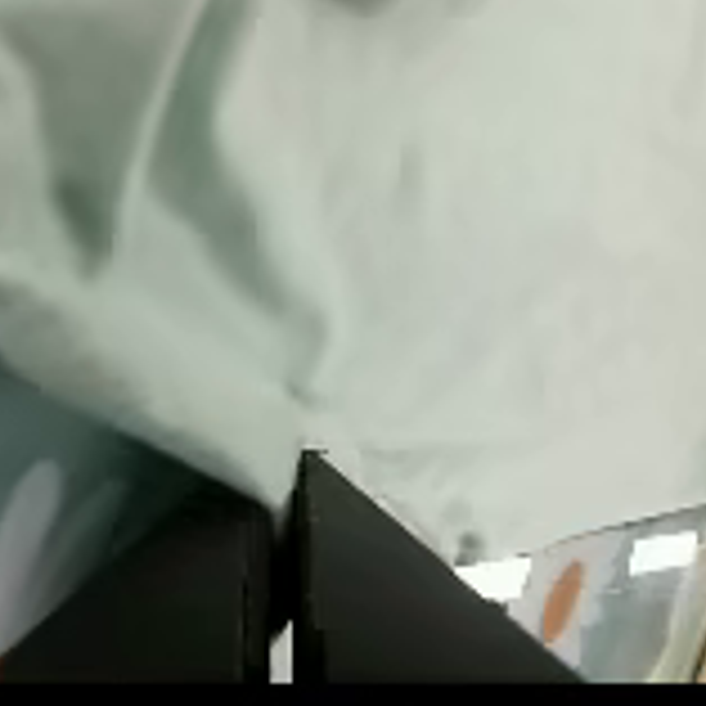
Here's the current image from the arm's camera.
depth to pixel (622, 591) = 52.7 cm
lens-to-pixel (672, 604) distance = 60.2 cm
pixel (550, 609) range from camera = 46.1 cm
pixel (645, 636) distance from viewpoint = 57.9 cm
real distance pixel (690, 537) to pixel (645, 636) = 5.8 cm
